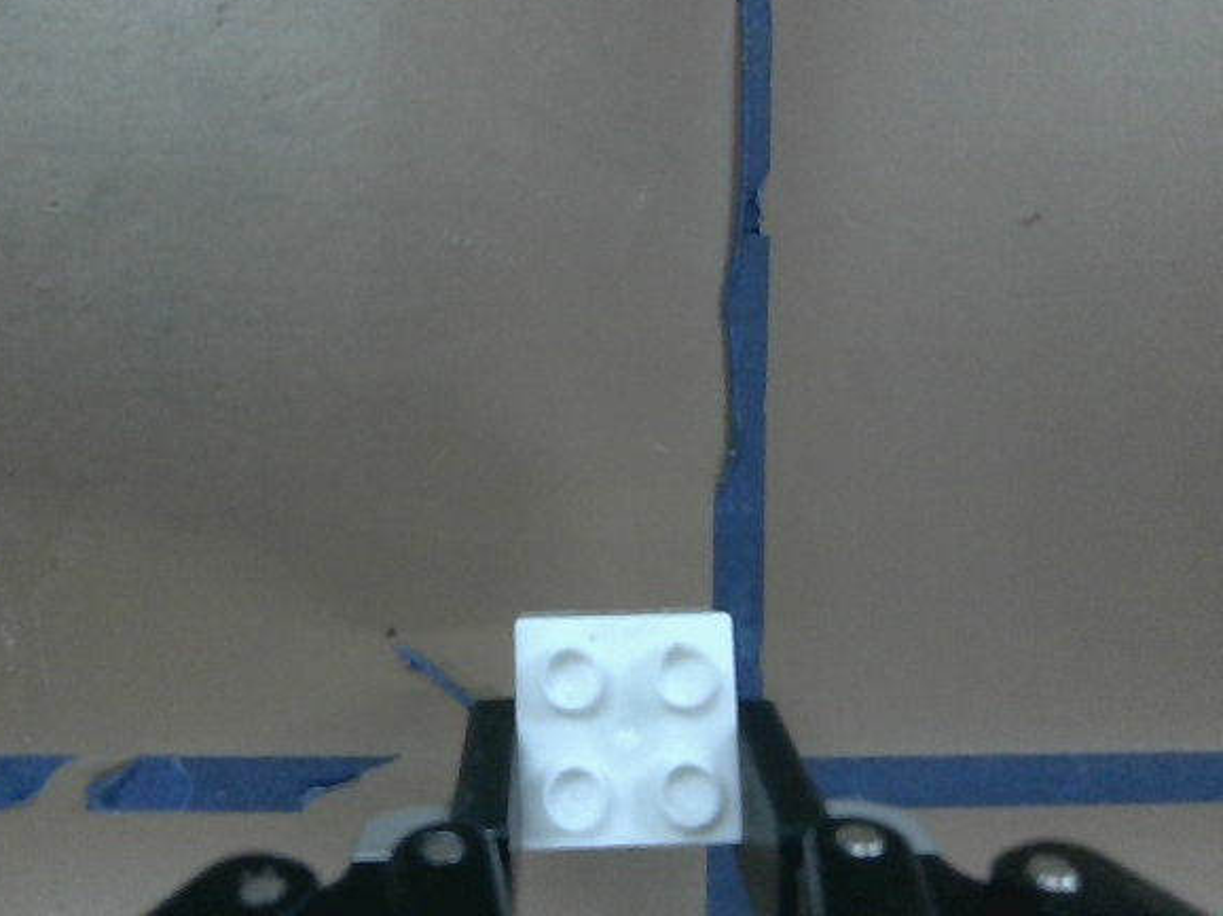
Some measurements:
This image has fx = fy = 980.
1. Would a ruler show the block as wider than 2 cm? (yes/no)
Yes
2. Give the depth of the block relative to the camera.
The block appears at a camera distance of 14.0 cm.
